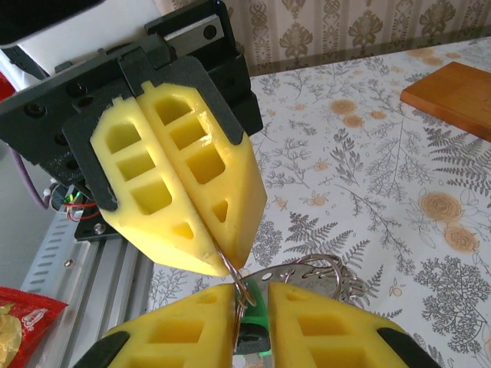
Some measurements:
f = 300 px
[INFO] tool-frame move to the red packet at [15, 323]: left: 22.1 centimetres; down: 16.7 centimetres; forward: 13.1 centimetres
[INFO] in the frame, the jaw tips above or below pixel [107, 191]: below
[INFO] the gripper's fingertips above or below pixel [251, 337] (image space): above
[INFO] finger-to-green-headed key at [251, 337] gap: 2.1 centimetres
